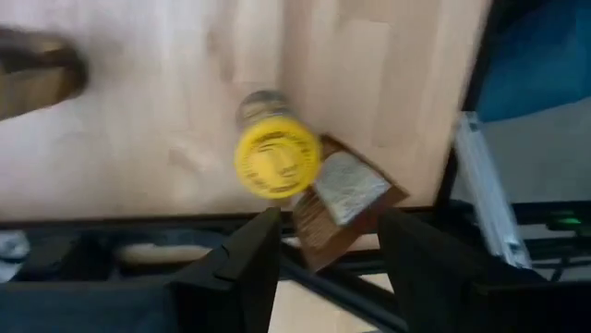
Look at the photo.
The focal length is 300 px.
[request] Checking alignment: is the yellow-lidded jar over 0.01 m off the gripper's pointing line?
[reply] yes
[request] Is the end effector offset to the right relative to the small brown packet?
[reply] no
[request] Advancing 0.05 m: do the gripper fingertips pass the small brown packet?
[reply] no
